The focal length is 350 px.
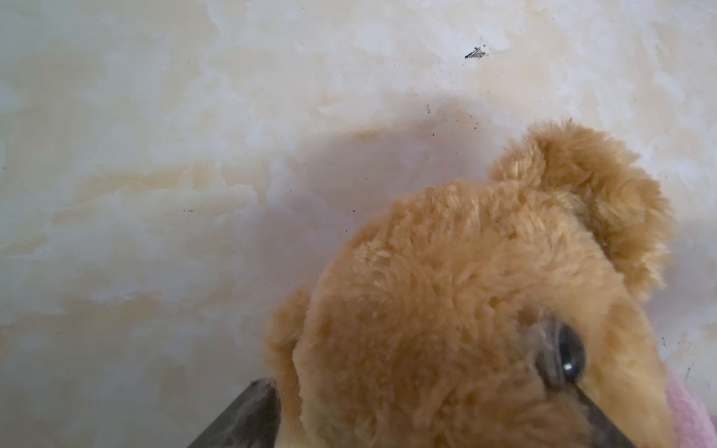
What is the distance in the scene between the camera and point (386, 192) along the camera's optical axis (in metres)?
0.172

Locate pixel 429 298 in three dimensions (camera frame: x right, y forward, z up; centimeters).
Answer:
(1.7, 8.0, -1.6)

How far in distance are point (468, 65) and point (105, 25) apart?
185 mm

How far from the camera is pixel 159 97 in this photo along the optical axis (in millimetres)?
174

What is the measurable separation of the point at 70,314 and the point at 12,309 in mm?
19

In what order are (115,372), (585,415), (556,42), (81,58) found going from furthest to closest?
1. (556,42)
2. (81,58)
3. (115,372)
4. (585,415)

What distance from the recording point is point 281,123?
0.176 m

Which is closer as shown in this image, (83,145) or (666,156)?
(83,145)

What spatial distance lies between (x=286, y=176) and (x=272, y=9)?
90mm

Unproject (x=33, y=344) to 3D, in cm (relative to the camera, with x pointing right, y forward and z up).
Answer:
(-11.9, 15.0, -4.1)

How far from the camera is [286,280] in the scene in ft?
0.527

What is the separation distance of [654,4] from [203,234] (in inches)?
12.88

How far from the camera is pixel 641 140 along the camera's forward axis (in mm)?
192

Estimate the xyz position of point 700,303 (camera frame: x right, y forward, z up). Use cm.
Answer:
(19.3, 17.3, -4.3)

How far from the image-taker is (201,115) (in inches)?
6.83

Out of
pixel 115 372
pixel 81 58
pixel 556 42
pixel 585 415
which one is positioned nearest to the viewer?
pixel 585 415

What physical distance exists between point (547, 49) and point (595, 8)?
0.057m

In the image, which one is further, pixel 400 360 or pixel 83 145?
pixel 83 145

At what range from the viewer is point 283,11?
18.9 cm

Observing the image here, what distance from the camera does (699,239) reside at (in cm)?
18.1

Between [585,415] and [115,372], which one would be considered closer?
[585,415]

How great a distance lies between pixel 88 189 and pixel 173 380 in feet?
0.272

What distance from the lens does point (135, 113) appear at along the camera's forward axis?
0.561 feet
